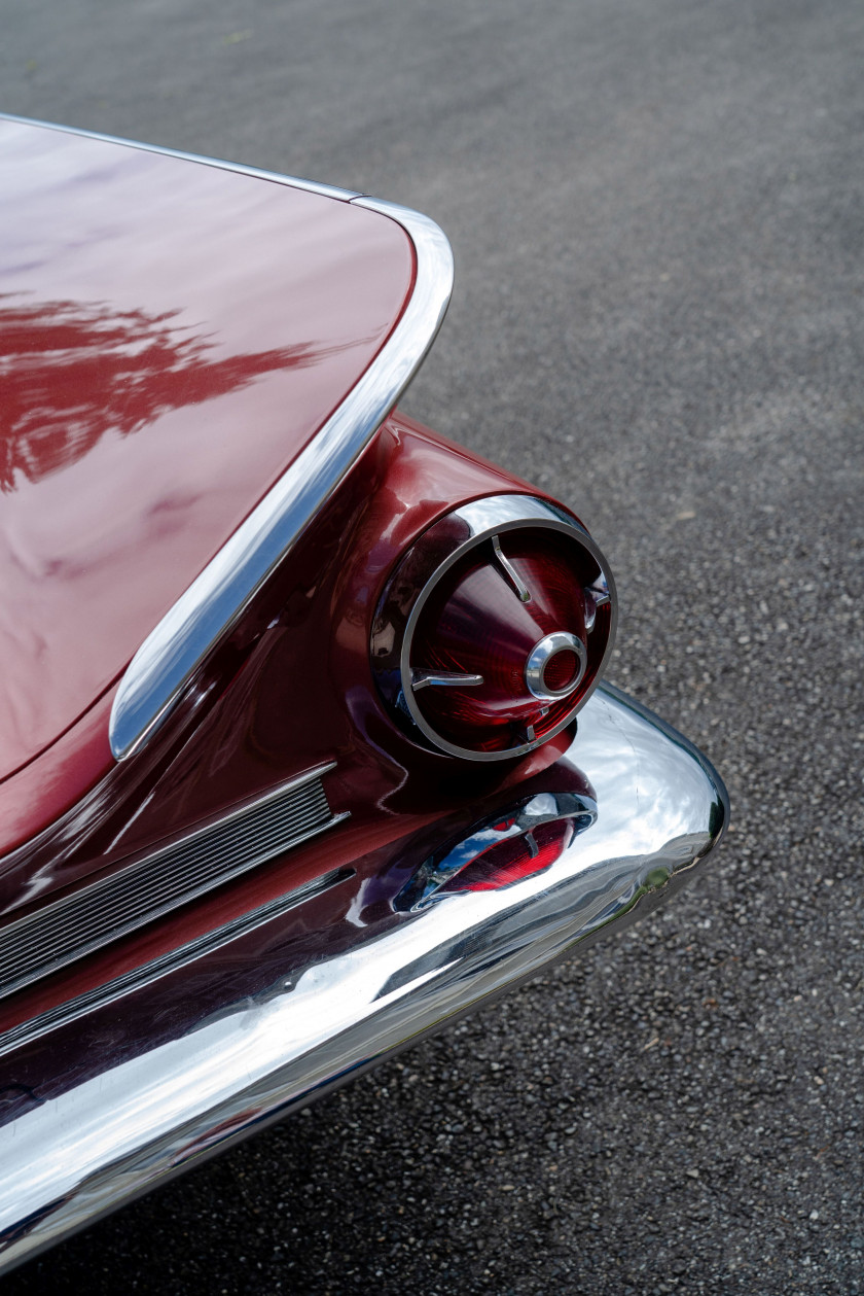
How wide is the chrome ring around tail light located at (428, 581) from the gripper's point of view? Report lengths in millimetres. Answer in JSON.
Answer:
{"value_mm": 141}
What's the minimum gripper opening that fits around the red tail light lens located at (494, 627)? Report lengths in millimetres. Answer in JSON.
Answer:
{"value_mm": 142}
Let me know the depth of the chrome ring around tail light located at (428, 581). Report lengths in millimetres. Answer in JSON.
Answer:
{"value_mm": 860}
